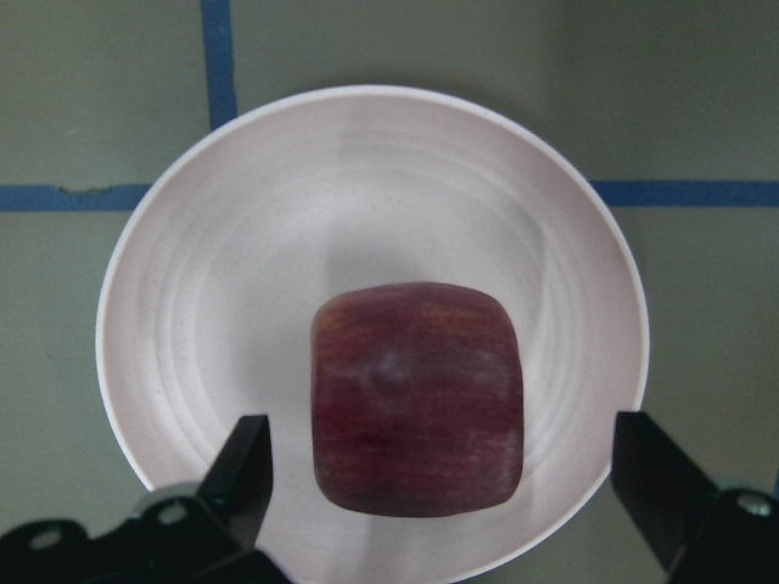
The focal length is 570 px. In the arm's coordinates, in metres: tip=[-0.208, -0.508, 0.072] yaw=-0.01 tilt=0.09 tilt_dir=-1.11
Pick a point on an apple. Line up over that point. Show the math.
Apple: at (418, 400)
Spot straight below the gripper: (440, 428)
Offset right in the picture ≈ -0.006 m
Offset up in the picture ≈ 0.010 m
Picture right, in the arm's axes = (cos(yaw), sin(yaw)) = (cos(-0.01), sin(-0.01)) = (1.000, -0.010)
Picture up, in the arm's axes = (-sin(yaw), cos(yaw)) = (0.010, 1.000)
Move = offset right · picture right + offset up · picture up = -0.006 · (1.000, -0.010) + 0.010 · (0.010, 1.000) = (-0.006, 0.010) m
Target = tip + move = (-0.208, -0.508) + (-0.006, 0.010) = (-0.214, -0.498) m
Length of the move = √((-0.006)² + 0.010²) = 0.012 m
Already lined up (within 0.02 m)? 0.012 < 0.02, so yes
